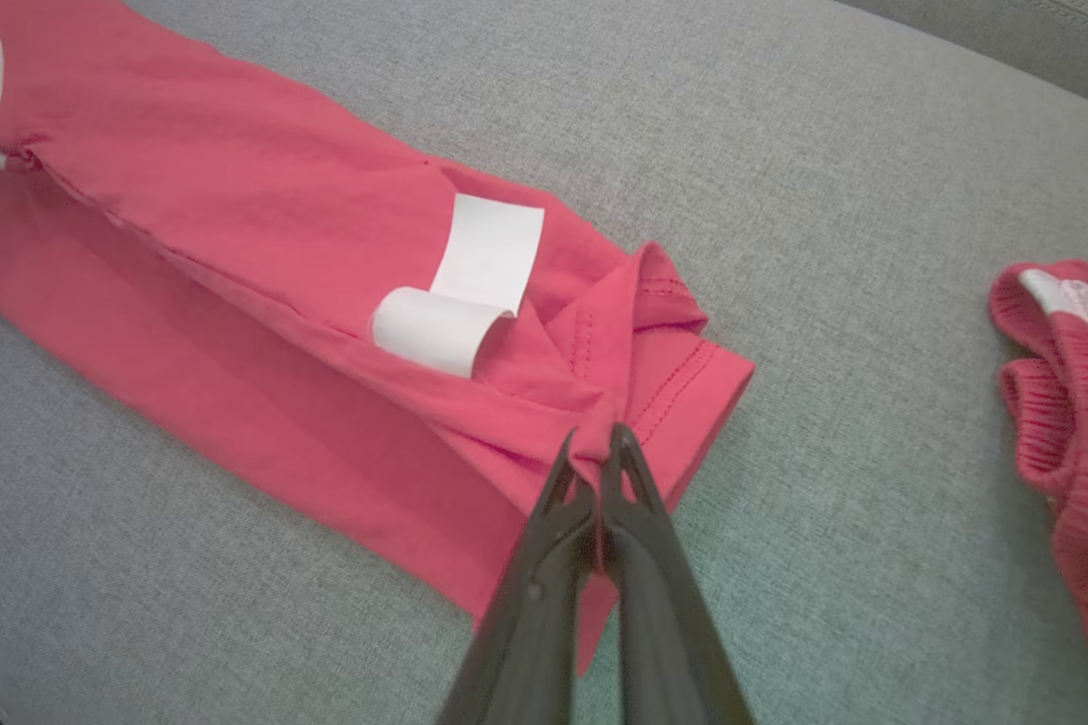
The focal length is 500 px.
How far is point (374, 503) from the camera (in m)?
0.15
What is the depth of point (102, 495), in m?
0.17
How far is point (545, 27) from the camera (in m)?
0.23
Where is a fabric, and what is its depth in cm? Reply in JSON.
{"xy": [612, 350], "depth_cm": 13.5}
